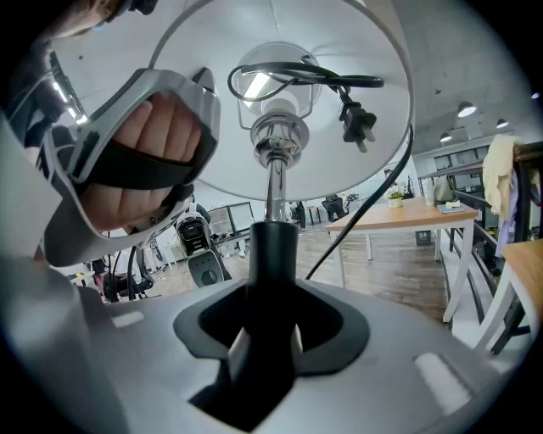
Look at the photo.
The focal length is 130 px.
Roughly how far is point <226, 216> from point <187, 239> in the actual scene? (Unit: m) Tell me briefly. distance from point <226, 216> to point <187, 239> is roughly 0.758 m
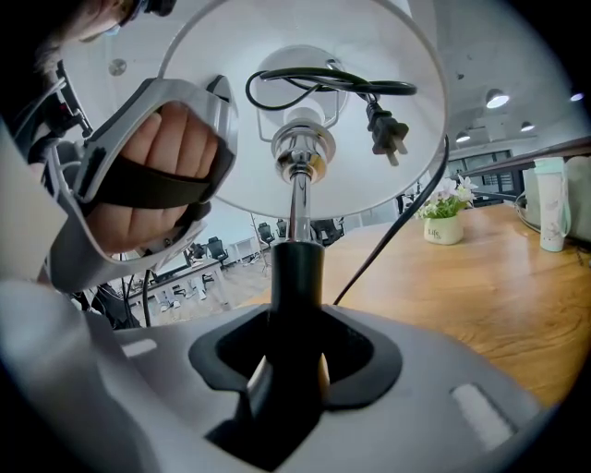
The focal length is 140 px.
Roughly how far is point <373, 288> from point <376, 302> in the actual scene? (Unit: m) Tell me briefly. distance from point <373, 288> to point <376, 302> is roughly 0.047 m
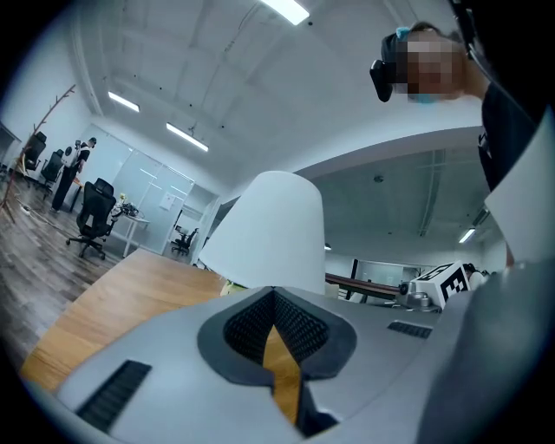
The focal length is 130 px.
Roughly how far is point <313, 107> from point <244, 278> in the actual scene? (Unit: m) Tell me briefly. distance from point <313, 107> to point <244, 278> is roughly 2.880 m
